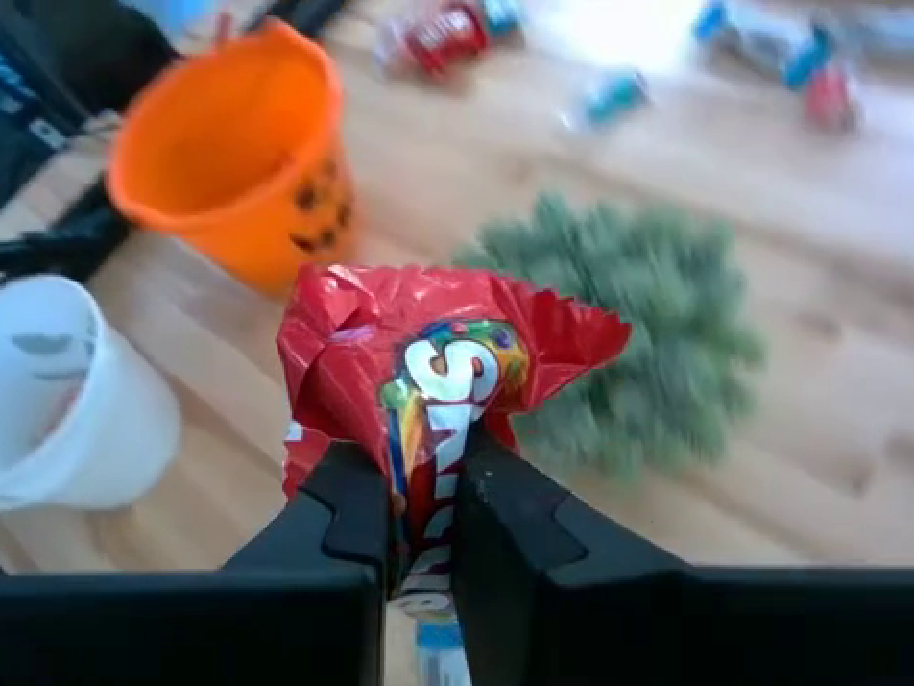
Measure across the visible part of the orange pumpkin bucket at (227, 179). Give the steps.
Physical size ≈ 15.5 cm
Edges: (201, 250), (313, 44)
Size in pixels = √((313 - 201)² + (250 - 44)²) = 234 px
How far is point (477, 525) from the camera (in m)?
0.077
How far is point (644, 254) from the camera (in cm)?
27.3
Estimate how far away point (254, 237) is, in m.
0.389
